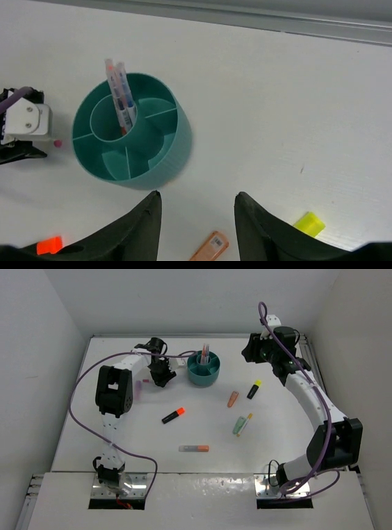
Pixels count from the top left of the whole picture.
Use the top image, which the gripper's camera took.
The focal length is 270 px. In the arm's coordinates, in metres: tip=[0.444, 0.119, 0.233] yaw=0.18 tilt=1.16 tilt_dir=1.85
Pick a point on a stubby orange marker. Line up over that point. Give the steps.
Stubby orange marker: at (203, 258)
Spot straight below the gripper: (238, 223)
Error right in the image ≈ -0.048 m
Error up in the image ≈ -0.045 m
Image right, in the arm's axes = (cos(yaw), sin(yaw)) = (cos(0.18), sin(0.18)) = (0.984, 0.179)
Image up, in the arm's axes = (-sin(yaw), cos(yaw)) = (-0.179, 0.984)
Move = error right * image right + error up * image up = -0.048 * (0.984, 0.179) + (-0.045) * (-0.179, 0.984) = (-0.039, -0.053) m
New position = tip + move = (0.444, 0.119) + (-0.039, -0.053) = (0.405, 0.066) m
Length of the move = sqrt((-0.039)^2 + (-0.053)^2) = 0.066 m
Lined up already (within 0.02 m)? 0.066 >= 0.02, so no
